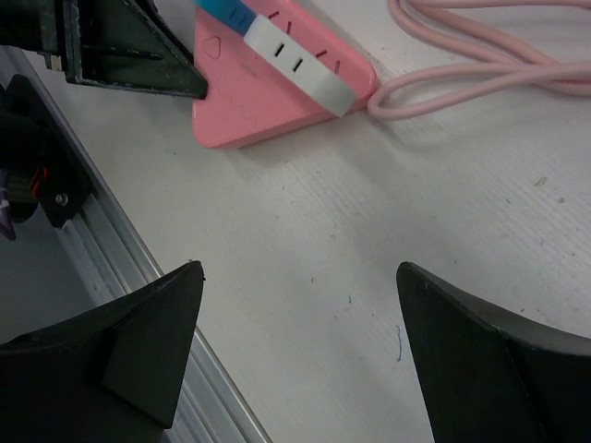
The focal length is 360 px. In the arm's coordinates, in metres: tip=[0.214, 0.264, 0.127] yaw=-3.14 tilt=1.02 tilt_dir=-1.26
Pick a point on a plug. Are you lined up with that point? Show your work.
Plug: at (265, 39)
Where the gripper would land if it went straight down: (373, 263)
Offset right in the image: about -0.033 m
Offset up in the image: about 0.122 m
Image right, in the arm's axes = (cos(yaw), sin(yaw)) = (cos(-3.14), sin(-3.14)) = (-1.000, -0.002)
Image up, in the arm's axes = (-sin(yaw), cos(yaw)) = (0.002, -1.000)
Move = offset right * image right + offset up * image up = -0.033 * (-1.000, -0.002) + 0.122 * (0.002, -1.000) = (0.033, -0.122) m
Goal = tip + move = (0.214, 0.264) + (0.033, -0.122) = (0.247, 0.142) m
Distance to move = sqrt(0.033^2 + (-0.122)^2) = 0.126 m
Lined up (within 0.02 m)? 0.126 >= 0.02, so no
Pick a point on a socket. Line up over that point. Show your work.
Socket: at (253, 105)
Where the gripper would land if it went straight down: (373, 263)
Offset right in the image: about -0.069 m
Offset up in the image: about 0.107 m
Image right, in the arm's axes = (cos(yaw), sin(yaw)) = (cos(-3.14), sin(-3.14)) = (-1.000, -0.002)
Image up, in the arm's axes = (-sin(yaw), cos(yaw)) = (0.002, -1.000)
Move = offset right * image right + offset up * image up = -0.069 * (-1.000, -0.002) + 0.107 * (0.002, -1.000) = (0.069, -0.107) m
Goal = tip + move = (0.214, 0.264) + (0.069, -0.107) = (0.283, 0.157) m
Distance to move = sqrt(0.069^2 + (-0.107)^2) = 0.127 m
Lined up before the move (within 0.02 m)? 0.127 >= 0.02, so no
